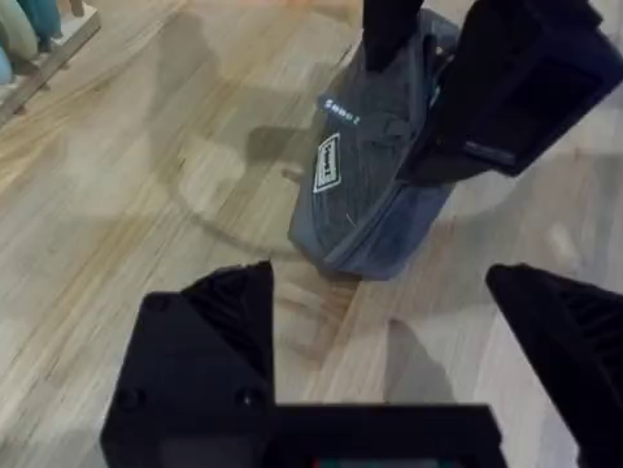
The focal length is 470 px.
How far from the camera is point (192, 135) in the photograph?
334 mm

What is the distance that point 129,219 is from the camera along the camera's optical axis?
297 mm

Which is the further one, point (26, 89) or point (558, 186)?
point (558, 186)

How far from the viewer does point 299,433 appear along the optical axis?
9.3 centimetres

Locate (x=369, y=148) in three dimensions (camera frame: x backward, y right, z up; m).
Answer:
(-0.270, 0.032, 0.048)

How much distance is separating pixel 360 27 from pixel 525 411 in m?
0.33

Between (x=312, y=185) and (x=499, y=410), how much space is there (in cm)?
18.0

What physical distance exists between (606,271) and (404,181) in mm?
209

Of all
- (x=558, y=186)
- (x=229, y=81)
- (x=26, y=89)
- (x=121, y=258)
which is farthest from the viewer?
(x=558, y=186)

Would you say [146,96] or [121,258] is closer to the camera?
[121,258]

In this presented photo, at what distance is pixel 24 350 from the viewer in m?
0.25

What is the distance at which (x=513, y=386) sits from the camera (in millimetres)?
308

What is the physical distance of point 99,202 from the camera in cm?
29.7

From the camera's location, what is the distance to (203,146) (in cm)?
33.3

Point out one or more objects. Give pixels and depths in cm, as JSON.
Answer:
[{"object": "dish rack", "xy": [9, 100], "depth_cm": 30.1}]

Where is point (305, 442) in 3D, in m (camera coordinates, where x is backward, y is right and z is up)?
(-0.092, -0.001, -0.041)

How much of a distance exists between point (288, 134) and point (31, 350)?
221mm

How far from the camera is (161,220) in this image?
30.1 cm
